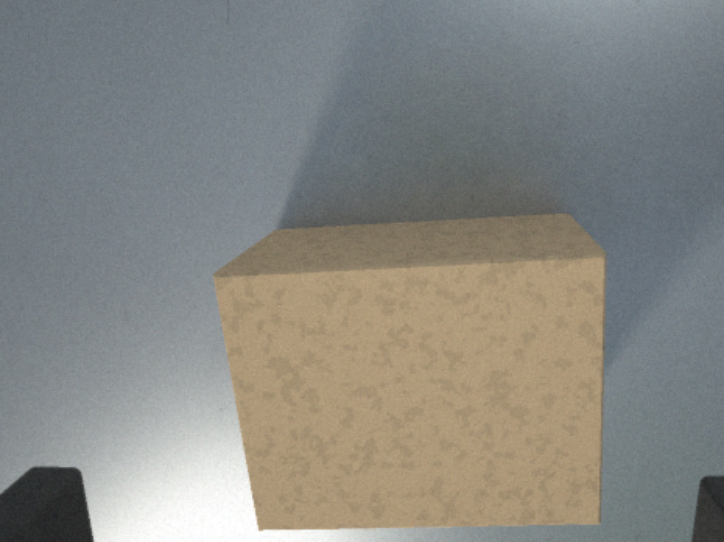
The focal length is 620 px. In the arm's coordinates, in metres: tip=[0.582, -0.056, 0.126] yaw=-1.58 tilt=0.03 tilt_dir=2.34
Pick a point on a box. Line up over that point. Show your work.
Box: at (419, 373)
Where the gripper would land: (410, 387)
Offset right in the image ≈ 0.002 m
Offset up in the image ≈ 0.005 m
Image right, in the arm's axes = (cos(yaw), sin(yaw)) = (cos(-1.58), sin(-1.58)) = (-0.009, -1.000)
Image up, in the arm's axes = (-sin(yaw), cos(yaw)) = (1.000, -0.009)
Move = offset right × image right + offset up × image up = 0.002 × (-0.009, -1.000) + 0.005 × (1.000, -0.009) = (0.005, -0.002) m
Goal = tip + move = (0.582, -0.056) + (0.005, -0.002) = (0.587, -0.058) m
Length of the move = √(0.005² + (-0.002)²) = 0.005 m
Lined up to begin with (within 0.02 m)? 0.005 < 0.02, so yes
